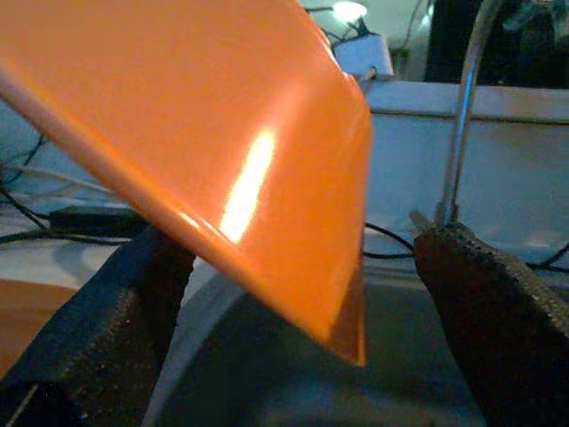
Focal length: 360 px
estimated depth of the point at 436,279 = 9.0 cm
estimated depth of the point at 78,79 = 6.3 cm
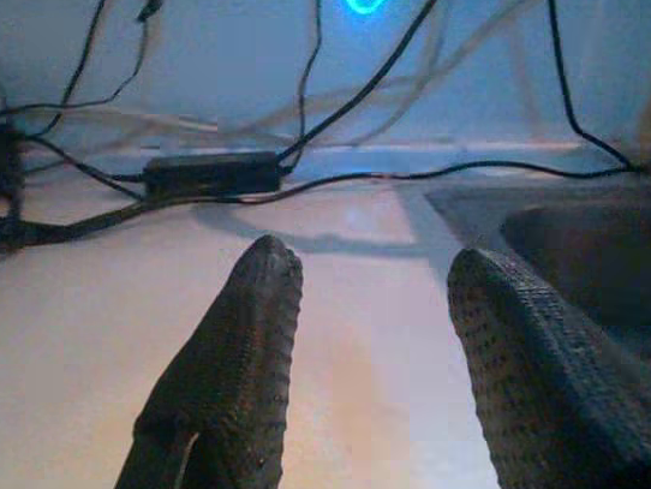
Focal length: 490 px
estimated depth of the point at 16,166 = 50.3 cm
estimated depth of the point at 475,282 = 8.7 cm
